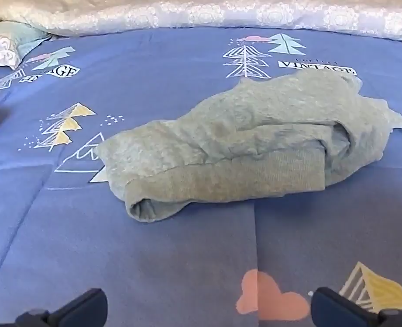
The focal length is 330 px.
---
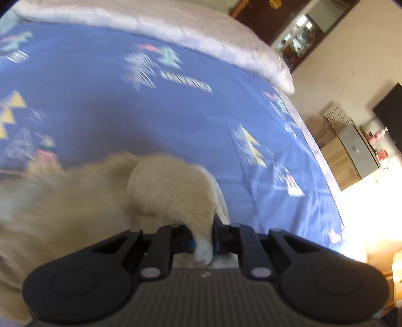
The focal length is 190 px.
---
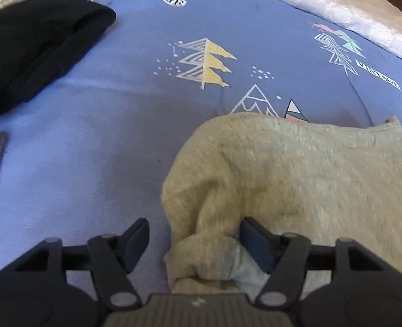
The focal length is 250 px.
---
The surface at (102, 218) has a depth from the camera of 19.1 centimetres.
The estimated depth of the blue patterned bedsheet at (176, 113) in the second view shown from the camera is 41.3 centimetres.
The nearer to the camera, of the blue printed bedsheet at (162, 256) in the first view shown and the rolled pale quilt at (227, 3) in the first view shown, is the blue printed bedsheet.
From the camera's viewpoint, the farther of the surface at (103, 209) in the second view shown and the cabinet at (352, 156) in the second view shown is the cabinet at (352, 156) in the second view shown.
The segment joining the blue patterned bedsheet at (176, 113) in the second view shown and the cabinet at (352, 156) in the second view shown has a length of 126.8 centimetres.
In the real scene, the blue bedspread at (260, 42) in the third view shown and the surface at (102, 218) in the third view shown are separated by 41.2 centimetres, point to point.
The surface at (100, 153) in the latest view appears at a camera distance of 22.7 centimetres.
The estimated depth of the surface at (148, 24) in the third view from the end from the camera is 91.4 centimetres.
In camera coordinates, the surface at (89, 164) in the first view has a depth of 42.0 centimetres.
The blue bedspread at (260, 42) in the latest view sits 43.3 centimetres from the camera.
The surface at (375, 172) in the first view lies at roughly 37.5 centimetres from the camera.
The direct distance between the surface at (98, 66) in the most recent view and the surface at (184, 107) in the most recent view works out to 13.9 centimetres.
